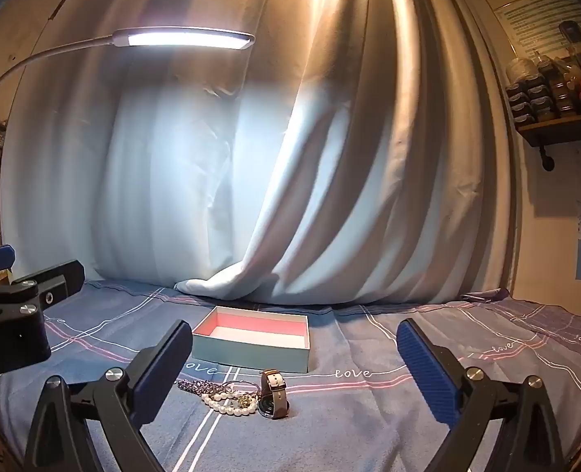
the spot at pixel <318, 95> / the wristwatch at <274, 395> distance (mm): 546
closer to viewer the spot at pixel <318, 95> vs the wristwatch at <274, 395>: wristwatch at <274, 395>
the spot at pixel <332, 34> camera depth (mm): 473
foreground pick, the spot at pixel <233, 148> vs the spot at pixel <334, 132>: spot at pixel <334, 132>
camera-to-spot at pixel <352, 294> distance (mm): 684
